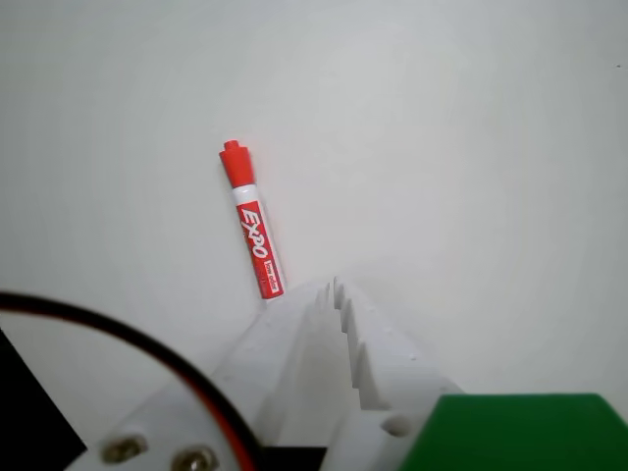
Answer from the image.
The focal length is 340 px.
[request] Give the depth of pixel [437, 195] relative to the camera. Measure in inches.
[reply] 8.3 in
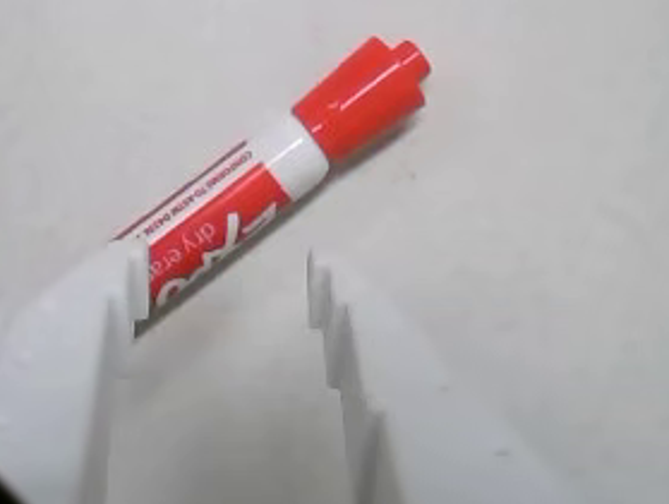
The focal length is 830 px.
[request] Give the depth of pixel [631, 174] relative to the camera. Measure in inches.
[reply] 7.4 in
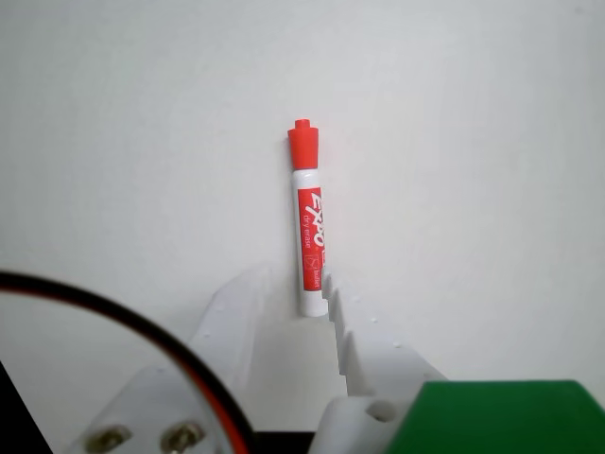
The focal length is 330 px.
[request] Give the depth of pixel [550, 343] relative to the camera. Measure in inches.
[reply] 8.3 in
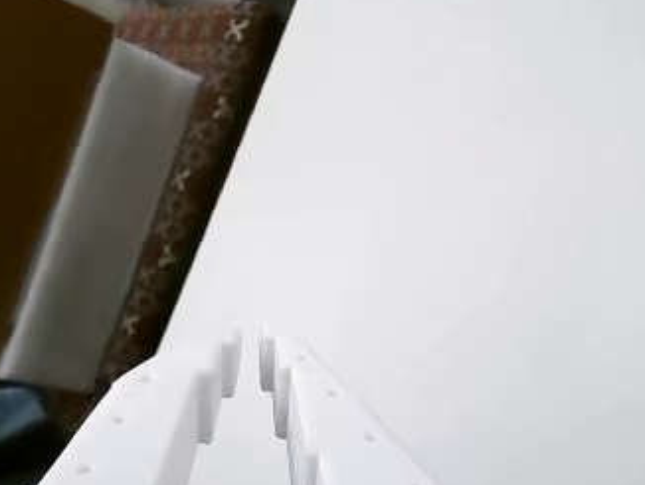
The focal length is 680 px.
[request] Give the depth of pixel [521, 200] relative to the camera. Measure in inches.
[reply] 12.1 in
